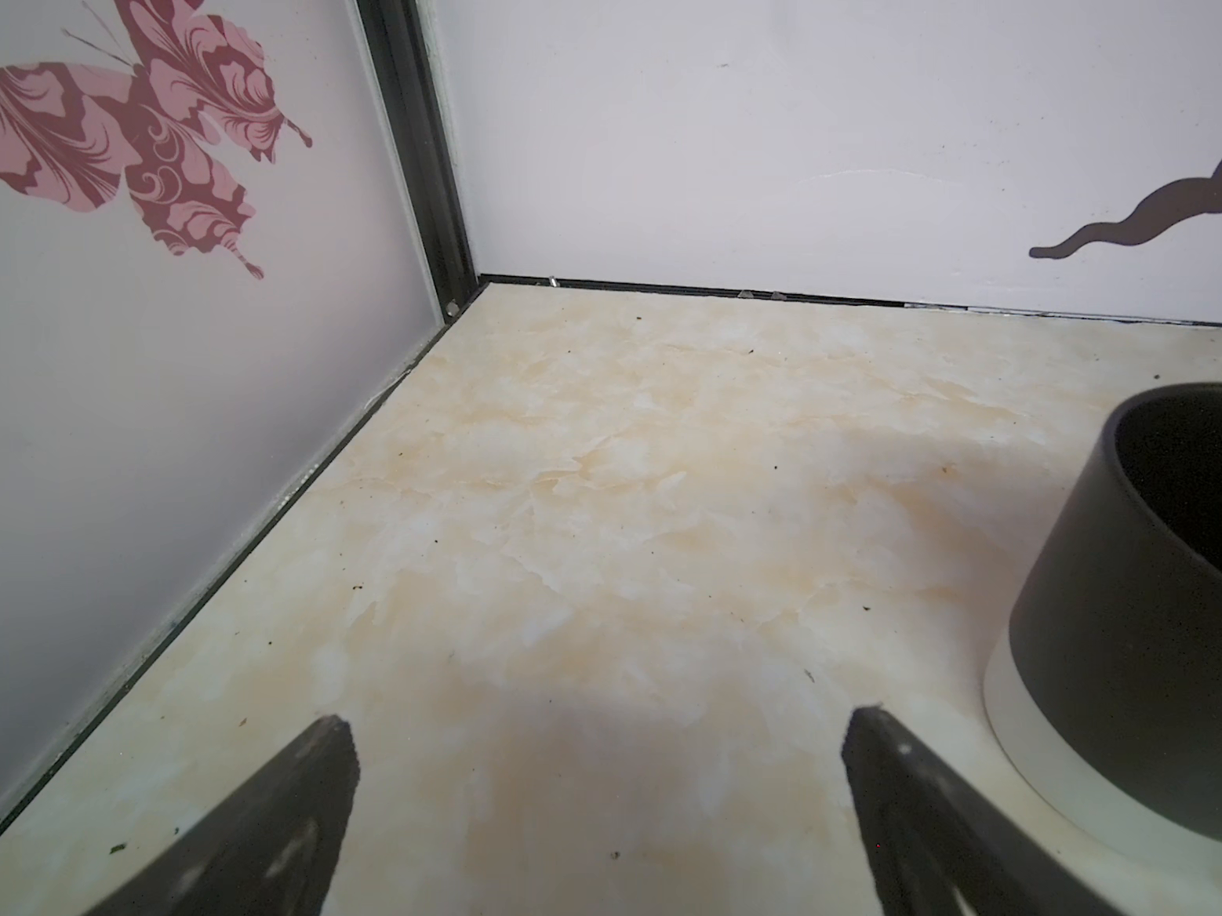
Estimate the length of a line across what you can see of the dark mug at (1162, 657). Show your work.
Actual span ≈ 12.3 cm
Edges: (1162, 387), (1162, 859)
Span in pixels = 859 − 387 = 472 px
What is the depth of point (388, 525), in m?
0.266
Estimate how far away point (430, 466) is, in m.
0.297
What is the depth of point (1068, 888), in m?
0.061
